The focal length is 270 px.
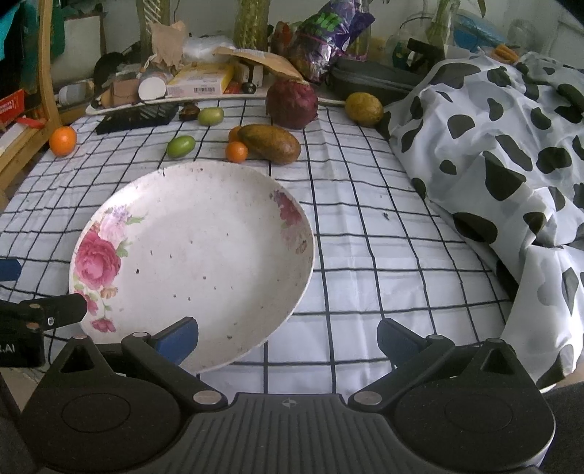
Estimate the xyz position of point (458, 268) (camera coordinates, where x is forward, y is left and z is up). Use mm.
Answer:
(240, -174, -15)

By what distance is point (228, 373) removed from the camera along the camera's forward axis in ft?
0.564

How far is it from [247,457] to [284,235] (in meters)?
0.197

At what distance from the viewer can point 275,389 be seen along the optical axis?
6.63 inches

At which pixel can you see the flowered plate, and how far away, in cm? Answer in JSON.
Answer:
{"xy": [204, 255], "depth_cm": 22.2}

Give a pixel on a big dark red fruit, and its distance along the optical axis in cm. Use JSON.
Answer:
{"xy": [292, 104], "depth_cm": 32.8}

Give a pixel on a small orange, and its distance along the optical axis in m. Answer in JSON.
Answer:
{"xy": [236, 151], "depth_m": 0.294}

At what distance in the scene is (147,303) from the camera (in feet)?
0.623

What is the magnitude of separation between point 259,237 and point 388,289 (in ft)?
0.393

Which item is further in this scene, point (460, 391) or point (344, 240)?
point (344, 240)

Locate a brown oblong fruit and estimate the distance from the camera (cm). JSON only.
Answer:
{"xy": [270, 143], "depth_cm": 28.6}

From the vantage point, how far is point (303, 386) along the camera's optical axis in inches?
6.72

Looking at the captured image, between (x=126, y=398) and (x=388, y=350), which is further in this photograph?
(x=388, y=350)

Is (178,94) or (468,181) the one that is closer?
(468,181)

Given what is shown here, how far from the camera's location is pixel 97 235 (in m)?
0.204

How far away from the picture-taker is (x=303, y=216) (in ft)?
0.719

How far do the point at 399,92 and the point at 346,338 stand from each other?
1.348 ft

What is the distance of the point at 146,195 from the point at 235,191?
0.090 meters

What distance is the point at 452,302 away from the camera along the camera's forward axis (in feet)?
0.712

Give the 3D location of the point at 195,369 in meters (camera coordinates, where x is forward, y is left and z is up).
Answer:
(0.145, 0.055, -0.068)

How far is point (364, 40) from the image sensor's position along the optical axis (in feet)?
1.482
